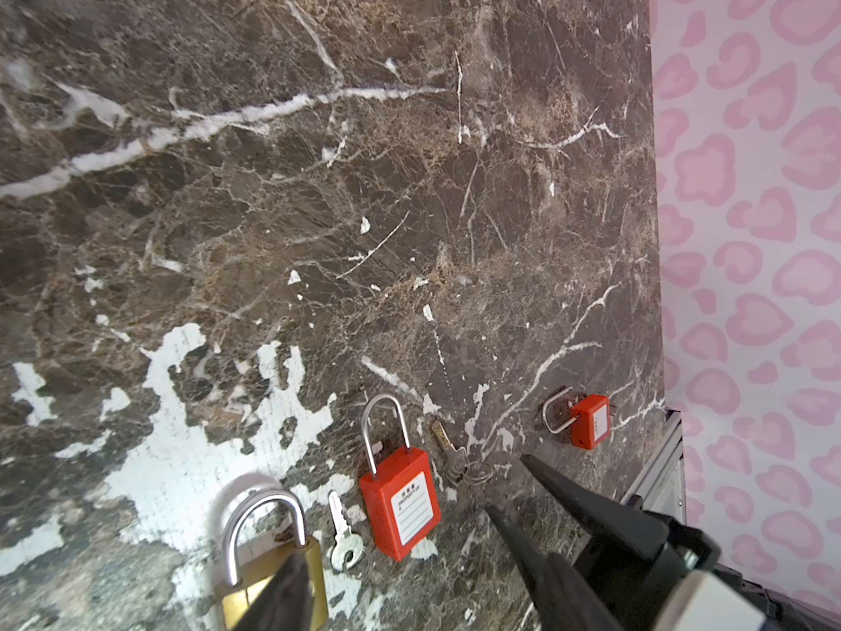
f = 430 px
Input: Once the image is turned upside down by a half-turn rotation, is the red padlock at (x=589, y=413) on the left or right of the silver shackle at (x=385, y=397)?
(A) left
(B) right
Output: A
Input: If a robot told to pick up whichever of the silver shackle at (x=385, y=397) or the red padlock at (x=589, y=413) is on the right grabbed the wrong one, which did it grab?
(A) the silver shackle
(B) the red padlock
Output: A
